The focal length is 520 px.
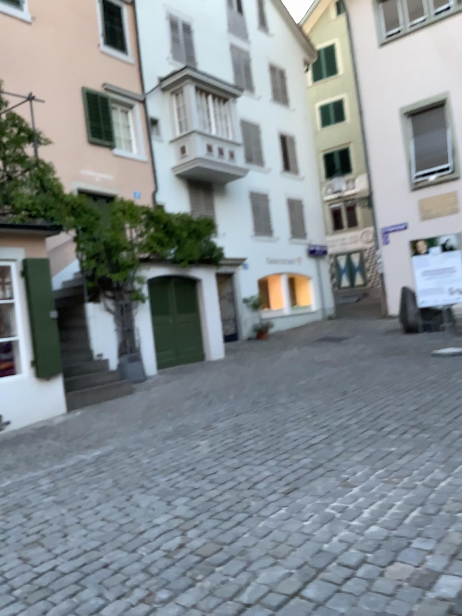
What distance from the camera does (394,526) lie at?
2904mm

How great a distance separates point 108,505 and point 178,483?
542 millimetres

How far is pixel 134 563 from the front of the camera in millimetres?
2834

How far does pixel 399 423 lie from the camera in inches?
191

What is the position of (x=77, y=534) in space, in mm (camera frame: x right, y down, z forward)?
(-982, 1495, 3324)

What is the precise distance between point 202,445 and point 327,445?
119 cm

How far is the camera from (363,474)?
3.77 m

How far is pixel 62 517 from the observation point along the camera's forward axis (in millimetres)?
3641

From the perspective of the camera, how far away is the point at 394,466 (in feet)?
12.6

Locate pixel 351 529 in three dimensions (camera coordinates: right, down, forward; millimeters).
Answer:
(687, 1292, 2932)

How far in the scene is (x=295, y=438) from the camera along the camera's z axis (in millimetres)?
4879

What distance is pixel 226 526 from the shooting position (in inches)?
124

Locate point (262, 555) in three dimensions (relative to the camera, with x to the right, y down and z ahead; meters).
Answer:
(0.17, 1.35, 2.75)

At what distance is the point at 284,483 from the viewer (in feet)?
12.3
